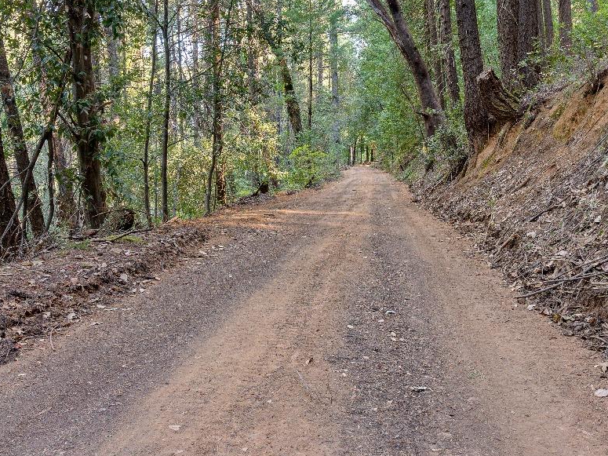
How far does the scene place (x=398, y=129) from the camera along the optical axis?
24426mm

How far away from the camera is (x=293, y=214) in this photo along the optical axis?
1199 cm

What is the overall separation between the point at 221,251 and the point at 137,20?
6.38 metres

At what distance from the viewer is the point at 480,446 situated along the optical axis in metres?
2.82

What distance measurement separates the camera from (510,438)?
2.87 metres

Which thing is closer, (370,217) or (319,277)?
(319,277)

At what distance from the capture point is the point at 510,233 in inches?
264

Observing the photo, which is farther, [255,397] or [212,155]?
[212,155]

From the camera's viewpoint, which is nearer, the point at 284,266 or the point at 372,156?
the point at 284,266

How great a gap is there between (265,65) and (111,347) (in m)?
8.82

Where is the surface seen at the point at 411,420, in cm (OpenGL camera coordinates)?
(66, -111, -312)

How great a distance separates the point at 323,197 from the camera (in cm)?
1628

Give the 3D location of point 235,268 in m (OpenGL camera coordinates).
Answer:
(-0.82, -0.47, -6.96)

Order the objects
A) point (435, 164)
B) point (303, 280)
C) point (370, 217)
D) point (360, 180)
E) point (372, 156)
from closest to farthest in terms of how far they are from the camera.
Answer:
point (303, 280) < point (370, 217) < point (435, 164) < point (360, 180) < point (372, 156)

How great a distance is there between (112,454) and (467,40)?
1006 cm

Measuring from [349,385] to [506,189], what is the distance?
235 inches

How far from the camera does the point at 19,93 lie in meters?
7.83

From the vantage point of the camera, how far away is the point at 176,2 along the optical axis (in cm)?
1164

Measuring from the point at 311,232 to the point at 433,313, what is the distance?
4.66 metres

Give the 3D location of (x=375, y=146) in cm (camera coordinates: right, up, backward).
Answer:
(647, 732, -4444)

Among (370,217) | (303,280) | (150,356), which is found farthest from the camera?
(370,217)

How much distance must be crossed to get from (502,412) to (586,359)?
3.31ft

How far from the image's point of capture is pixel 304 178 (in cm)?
2165
